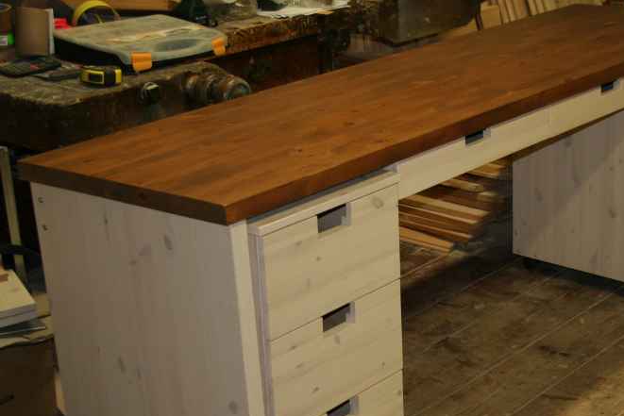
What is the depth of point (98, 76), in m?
2.889
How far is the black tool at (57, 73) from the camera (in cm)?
298.2
